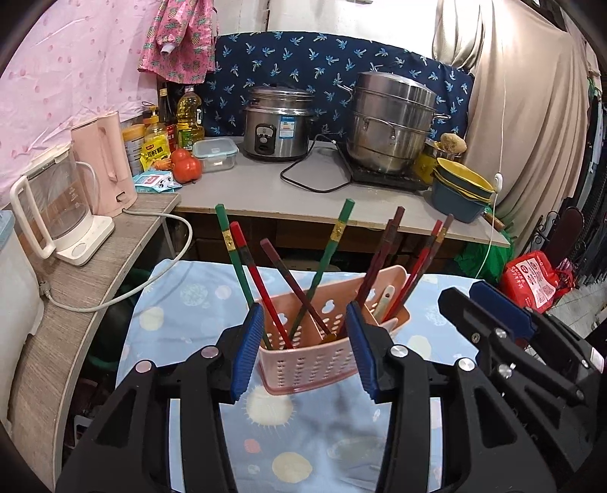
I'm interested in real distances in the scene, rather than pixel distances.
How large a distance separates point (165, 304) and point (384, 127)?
70.6 cm

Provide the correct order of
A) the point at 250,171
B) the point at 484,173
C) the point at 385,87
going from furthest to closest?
1. the point at 484,173
2. the point at 250,171
3. the point at 385,87

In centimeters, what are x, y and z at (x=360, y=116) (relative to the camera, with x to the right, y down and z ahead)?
(17.7, -40.0, 62.8)

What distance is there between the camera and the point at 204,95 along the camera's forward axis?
85.0cm

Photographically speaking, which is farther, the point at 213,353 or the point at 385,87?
the point at 385,87

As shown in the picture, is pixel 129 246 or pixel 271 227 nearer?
pixel 129 246

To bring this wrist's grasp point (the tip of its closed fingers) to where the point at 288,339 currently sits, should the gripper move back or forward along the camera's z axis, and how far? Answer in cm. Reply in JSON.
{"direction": "forward", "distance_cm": 11.5}

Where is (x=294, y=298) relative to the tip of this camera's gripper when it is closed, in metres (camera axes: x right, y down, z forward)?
(-0.009, 0.019, 0.104)

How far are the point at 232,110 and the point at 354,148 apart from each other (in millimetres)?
620

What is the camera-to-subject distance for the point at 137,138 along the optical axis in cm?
55.8

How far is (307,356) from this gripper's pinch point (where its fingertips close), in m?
0.09

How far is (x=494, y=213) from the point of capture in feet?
3.29

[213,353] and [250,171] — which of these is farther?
[250,171]

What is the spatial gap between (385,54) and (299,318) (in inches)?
41.83

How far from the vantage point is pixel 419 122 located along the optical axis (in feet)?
1.92

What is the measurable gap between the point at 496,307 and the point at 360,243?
63.6 centimetres

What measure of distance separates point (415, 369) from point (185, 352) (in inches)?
13.31

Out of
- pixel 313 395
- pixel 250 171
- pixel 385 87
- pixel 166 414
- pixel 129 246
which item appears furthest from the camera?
pixel 250 171

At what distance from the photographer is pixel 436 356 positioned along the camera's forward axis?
318mm

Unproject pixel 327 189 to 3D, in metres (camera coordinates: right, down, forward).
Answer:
(0.067, -0.160, 0.651)

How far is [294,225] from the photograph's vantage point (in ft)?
2.25

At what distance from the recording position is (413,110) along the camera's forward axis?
1.819 ft

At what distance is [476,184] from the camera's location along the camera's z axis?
534mm

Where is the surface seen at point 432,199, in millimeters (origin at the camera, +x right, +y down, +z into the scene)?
(435, -157, 694)

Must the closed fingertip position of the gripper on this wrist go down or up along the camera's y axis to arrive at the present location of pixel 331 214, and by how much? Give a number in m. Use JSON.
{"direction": "up", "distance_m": 0.112}

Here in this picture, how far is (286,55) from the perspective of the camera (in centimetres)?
72.8

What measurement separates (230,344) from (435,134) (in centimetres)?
112.5
